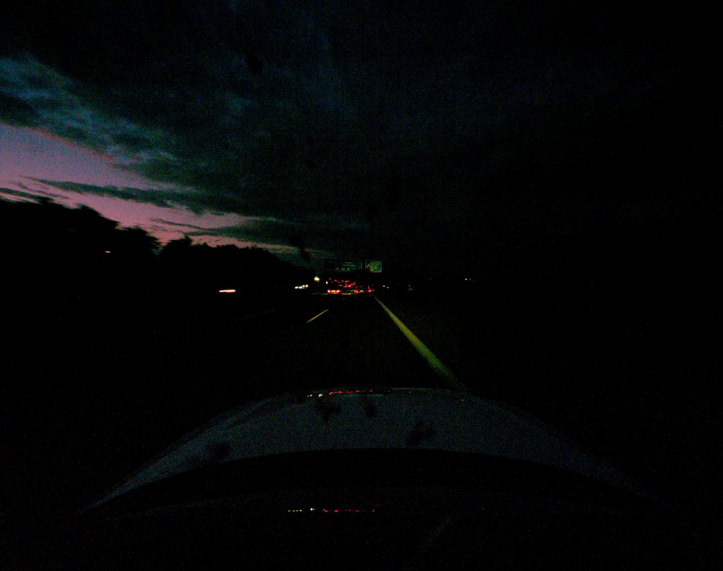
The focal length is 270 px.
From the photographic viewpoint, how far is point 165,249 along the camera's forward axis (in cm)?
5650

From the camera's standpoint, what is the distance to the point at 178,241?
2275 inches

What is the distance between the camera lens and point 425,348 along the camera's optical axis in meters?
6.48

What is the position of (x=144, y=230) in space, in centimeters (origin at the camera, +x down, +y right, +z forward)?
(-834, -3531, 4310)

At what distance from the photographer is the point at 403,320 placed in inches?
465

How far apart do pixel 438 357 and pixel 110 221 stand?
48846mm

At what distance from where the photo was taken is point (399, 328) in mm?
9547

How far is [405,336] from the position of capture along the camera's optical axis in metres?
7.94

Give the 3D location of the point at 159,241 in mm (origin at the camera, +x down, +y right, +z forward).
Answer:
(-6793, -33986, 44352)

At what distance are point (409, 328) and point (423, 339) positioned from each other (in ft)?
6.61

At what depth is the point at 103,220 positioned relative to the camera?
36089 millimetres

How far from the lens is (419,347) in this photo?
6625 millimetres

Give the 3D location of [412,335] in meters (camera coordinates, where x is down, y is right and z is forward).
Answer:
(1.53, 1.37, 8.14)

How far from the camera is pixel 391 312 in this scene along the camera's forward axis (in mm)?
15178
